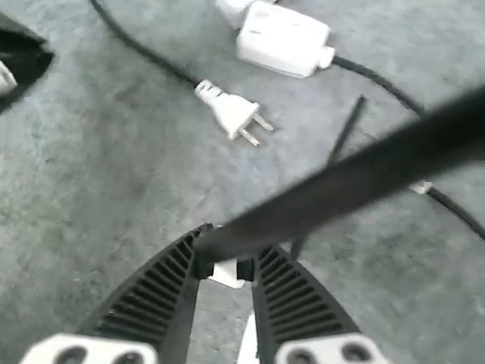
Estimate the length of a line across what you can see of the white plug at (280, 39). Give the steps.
Actual size ≈ 5.7 cm
Endpoints: (242, 27), (332, 57)
Size in the image = √((332 − 242)² + (57 − 27)²) = 95 px
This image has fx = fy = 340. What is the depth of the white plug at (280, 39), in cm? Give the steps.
Distance from the camera = focal length × actual size / size in the image = 340 × 5.7 / 95 = 20.4 cm
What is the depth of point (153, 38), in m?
0.227
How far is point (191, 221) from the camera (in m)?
0.207
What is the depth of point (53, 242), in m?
0.208
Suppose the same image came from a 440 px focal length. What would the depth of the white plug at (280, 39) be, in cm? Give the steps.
Distance from the camera = focal length × actual size / size in the image = 440 × 5.7 / 95 = 26.4 cm
